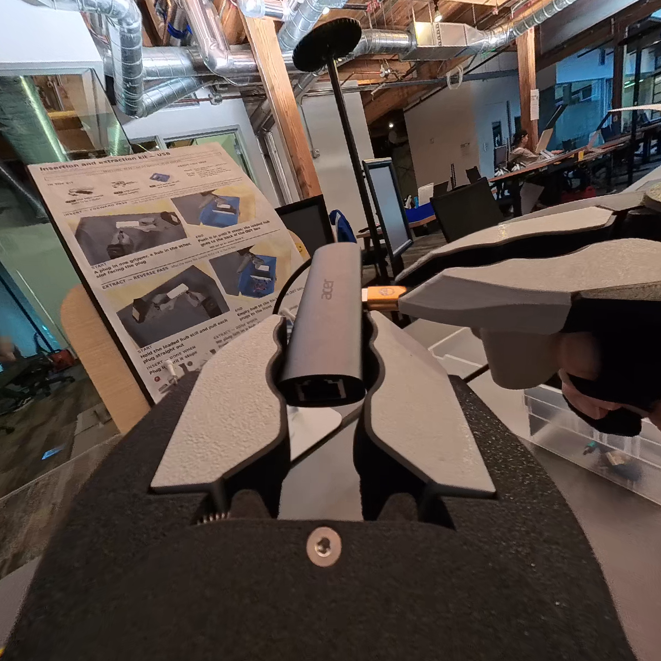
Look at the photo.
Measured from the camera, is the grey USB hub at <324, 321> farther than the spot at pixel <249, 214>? no
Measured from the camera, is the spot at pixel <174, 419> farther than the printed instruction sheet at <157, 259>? no
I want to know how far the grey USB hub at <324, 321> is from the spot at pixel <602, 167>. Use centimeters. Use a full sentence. A straight line from the grey USB hub at <324, 321> to the spot at pixel <602, 167> would be 630.4 centimeters long.
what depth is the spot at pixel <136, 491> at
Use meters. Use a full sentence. Relative to the camera, the spot at pixel <136, 491> sits at a depth of 0.059 meters.
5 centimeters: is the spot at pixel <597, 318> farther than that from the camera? yes
